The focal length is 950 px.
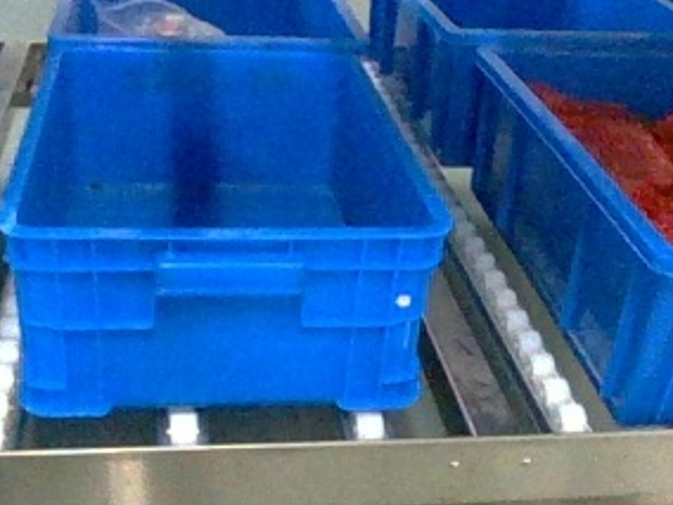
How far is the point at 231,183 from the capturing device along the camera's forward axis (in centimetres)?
109.2

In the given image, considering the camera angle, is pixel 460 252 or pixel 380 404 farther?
pixel 460 252

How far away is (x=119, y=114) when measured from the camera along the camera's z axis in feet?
3.410

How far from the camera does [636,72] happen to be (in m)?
1.132

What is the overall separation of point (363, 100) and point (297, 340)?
32.8 centimetres

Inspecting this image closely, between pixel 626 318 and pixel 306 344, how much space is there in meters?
0.250

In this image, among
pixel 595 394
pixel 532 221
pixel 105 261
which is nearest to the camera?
pixel 105 261

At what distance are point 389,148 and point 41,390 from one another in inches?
14.35

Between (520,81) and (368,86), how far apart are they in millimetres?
165

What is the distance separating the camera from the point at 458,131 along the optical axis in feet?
3.849

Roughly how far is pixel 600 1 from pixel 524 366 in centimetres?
81.6

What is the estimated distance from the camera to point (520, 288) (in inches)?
38.29

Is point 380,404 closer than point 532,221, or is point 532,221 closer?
point 380,404

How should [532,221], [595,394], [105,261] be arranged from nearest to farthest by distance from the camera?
[105,261] < [595,394] < [532,221]

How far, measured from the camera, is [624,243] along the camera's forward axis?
75.7 centimetres

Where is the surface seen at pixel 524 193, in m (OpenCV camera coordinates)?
(0.191, -0.059, 0.991)

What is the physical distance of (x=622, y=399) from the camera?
0.771 m

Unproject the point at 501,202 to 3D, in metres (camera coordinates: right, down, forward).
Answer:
(0.176, -0.052, 1.044)

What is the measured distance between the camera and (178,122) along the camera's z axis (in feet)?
3.456

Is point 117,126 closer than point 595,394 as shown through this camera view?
No

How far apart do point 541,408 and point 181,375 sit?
0.307 metres

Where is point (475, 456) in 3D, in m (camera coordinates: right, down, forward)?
(0.105, 0.156, 0.725)

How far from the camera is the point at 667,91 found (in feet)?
3.768
